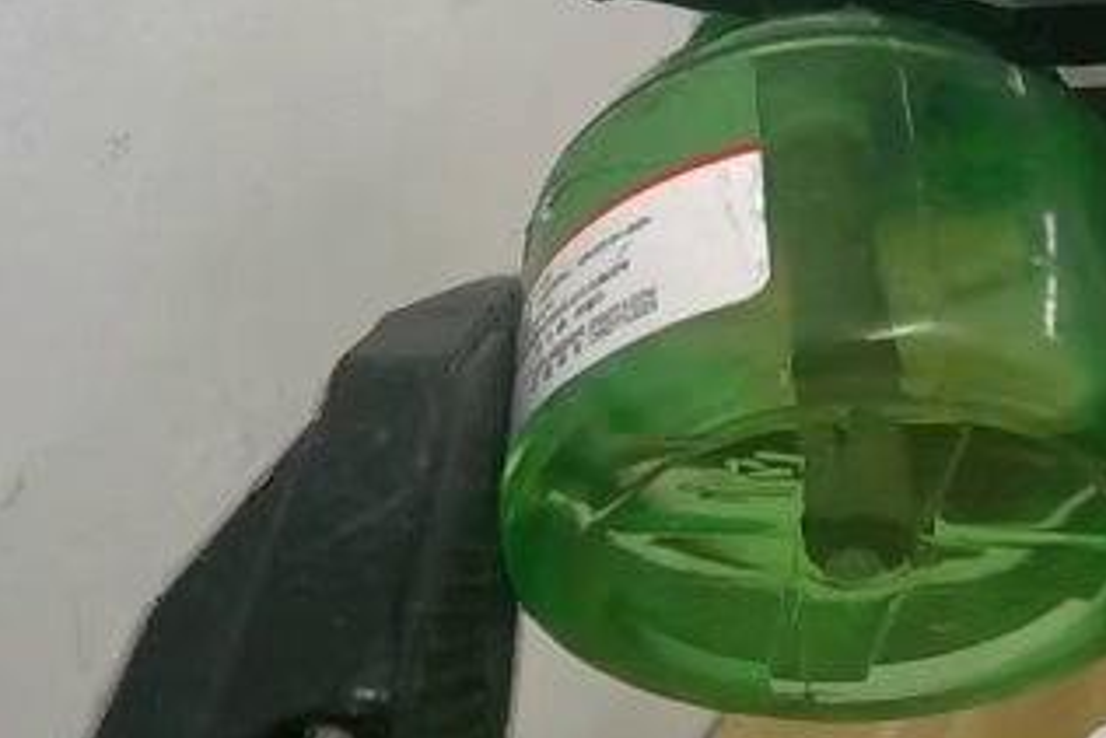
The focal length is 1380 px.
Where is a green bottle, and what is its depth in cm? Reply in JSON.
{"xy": [866, 445], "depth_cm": 7.2}
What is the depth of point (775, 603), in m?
0.083
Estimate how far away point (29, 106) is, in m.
0.249
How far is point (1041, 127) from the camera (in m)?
0.085
